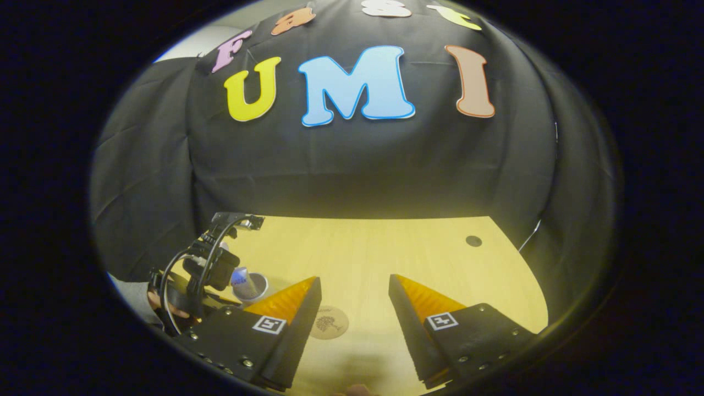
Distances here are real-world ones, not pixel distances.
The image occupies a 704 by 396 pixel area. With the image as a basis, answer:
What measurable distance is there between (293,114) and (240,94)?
0.335 meters

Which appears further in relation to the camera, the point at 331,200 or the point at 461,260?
the point at 331,200

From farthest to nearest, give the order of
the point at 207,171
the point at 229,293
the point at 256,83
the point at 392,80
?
the point at 207,171
the point at 256,83
the point at 392,80
the point at 229,293

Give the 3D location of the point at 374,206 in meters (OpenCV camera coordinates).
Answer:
(0.077, 0.015, 0.609)

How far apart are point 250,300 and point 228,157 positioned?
73.4 centimetres

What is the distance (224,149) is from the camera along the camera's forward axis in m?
0.643

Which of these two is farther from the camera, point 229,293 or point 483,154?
point 483,154

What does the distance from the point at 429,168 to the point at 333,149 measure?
31.4 cm

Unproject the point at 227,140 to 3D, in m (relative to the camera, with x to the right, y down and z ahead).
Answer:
(-0.574, -0.324, 0.618)

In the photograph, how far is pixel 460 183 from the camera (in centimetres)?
49.7

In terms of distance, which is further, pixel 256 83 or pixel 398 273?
pixel 256 83

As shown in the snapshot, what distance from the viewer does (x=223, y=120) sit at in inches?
22.57

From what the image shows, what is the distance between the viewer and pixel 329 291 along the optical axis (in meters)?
0.350

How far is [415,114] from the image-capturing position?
0.418 m

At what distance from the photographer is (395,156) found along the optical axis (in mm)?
504

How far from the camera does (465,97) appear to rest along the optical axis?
344mm

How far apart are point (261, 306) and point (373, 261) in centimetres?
37.8

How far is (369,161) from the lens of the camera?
0.537 m

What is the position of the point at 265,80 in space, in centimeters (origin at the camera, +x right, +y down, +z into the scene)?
(-34.2, -54.9, 47.0)

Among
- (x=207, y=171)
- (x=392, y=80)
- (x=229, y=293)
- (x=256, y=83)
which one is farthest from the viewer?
(x=207, y=171)

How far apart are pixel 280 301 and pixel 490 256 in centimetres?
51.4

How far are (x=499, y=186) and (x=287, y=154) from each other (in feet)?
2.560

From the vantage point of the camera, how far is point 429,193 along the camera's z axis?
538 millimetres
